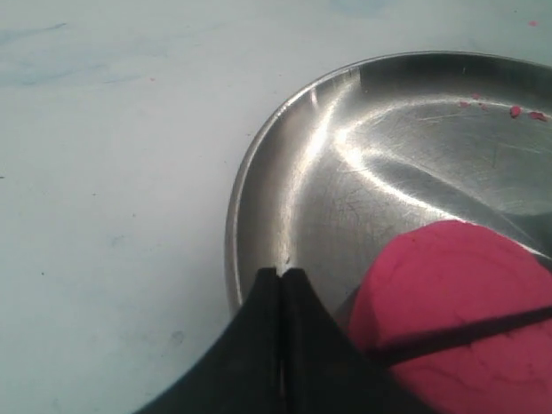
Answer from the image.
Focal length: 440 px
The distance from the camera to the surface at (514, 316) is 122 millimeters.
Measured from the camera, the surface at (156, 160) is 192 millimeters away.
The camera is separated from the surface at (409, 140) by 213 millimeters.
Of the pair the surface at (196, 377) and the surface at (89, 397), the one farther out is the surface at (89, 397).
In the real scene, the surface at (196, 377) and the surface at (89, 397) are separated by 75 millimeters, point to point.
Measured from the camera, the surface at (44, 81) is 220 millimeters away.
